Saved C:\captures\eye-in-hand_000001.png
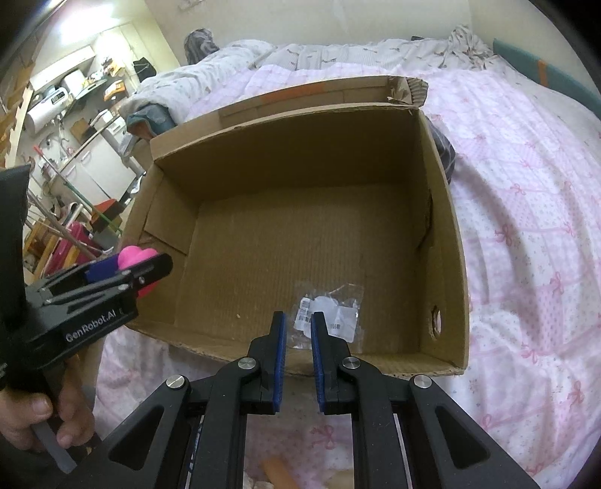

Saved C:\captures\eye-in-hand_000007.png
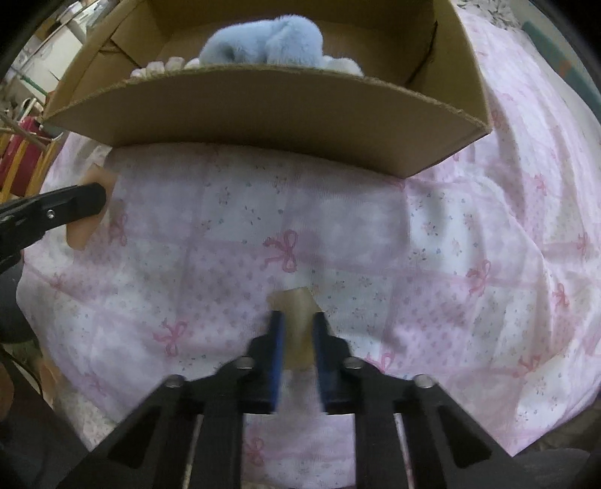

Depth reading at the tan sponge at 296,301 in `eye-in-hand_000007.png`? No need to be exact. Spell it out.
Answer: one hundred twenty-one millimetres
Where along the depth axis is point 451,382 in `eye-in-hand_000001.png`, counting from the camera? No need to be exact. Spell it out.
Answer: one hundred twenty-seven millimetres
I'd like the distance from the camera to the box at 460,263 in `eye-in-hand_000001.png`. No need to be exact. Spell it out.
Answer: ninety-four millimetres
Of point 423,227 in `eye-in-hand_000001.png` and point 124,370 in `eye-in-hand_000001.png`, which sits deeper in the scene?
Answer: point 124,370 in `eye-in-hand_000001.png`
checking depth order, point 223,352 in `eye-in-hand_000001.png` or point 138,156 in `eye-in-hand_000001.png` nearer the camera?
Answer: point 223,352 in `eye-in-hand_000001.png`
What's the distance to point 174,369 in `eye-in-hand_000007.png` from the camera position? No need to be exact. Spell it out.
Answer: one hundred fifteen millimetres
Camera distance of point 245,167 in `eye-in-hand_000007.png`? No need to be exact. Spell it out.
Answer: one hundred thirty-four millimetres
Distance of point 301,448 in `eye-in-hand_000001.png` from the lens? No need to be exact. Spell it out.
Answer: one hundred forty millimetres
